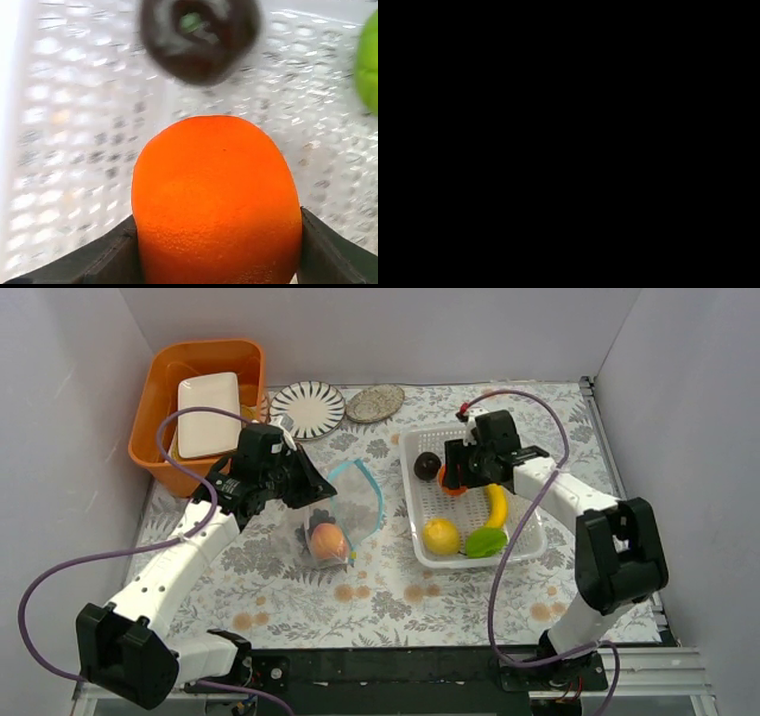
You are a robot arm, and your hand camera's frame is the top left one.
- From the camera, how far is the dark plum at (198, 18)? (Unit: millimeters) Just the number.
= 172
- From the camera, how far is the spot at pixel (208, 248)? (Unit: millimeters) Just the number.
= 102
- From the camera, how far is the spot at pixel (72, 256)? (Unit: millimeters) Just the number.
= 95
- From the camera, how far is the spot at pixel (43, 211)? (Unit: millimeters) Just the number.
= 189
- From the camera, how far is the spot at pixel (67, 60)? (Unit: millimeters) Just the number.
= 180
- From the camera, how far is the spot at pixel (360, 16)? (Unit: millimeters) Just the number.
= 199
